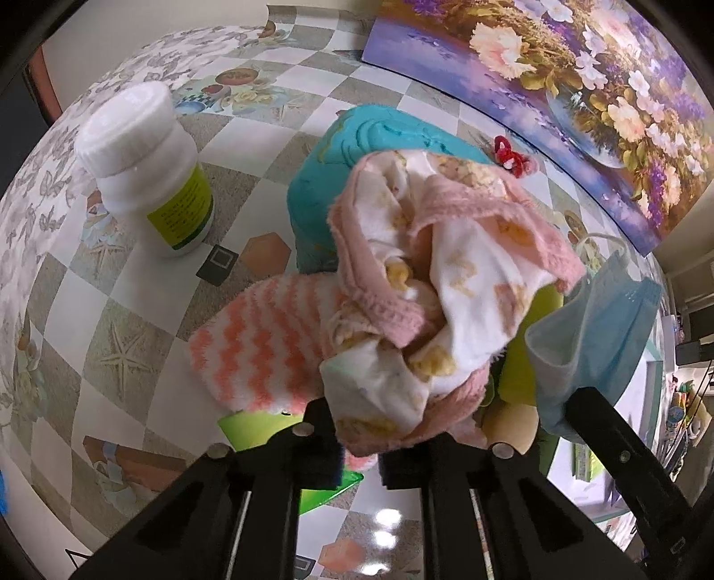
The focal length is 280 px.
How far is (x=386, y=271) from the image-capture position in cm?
6.2

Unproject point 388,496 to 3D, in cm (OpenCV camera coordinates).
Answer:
(2.0, 11.6, 13.7)

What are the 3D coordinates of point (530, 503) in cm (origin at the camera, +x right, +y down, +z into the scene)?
(4.6, 5.2, 4.7)

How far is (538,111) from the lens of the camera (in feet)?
0.734

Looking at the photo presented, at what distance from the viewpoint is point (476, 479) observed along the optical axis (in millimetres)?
62

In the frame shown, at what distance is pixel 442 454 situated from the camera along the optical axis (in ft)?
0.219

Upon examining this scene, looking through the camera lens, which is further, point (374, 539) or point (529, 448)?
point (529, 448)

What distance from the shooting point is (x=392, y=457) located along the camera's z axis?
0.233 feet

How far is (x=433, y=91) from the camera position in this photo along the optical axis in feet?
0.823

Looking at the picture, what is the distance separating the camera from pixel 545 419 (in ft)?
0.295

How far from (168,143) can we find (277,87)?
0.641 feet

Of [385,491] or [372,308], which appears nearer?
[372,308]

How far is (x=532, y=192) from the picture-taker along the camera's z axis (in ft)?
0.761

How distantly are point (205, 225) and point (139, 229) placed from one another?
4.4cm

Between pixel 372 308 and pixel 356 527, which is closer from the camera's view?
pixel 372 308

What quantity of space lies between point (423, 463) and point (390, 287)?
51 mm

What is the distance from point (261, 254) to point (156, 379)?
0.103 metres

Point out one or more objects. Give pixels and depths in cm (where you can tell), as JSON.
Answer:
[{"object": "white bottle", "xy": [147, 170], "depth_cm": 8.1}, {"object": "pink-striped fuzzy sock", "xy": [259, 348]}, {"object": "mask", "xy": [594, 339]}, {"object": "teal box", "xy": [357, 147], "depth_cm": 8.8}, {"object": "crumpled pink-and-white cloth", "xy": [437, 268], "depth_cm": 5.8}]
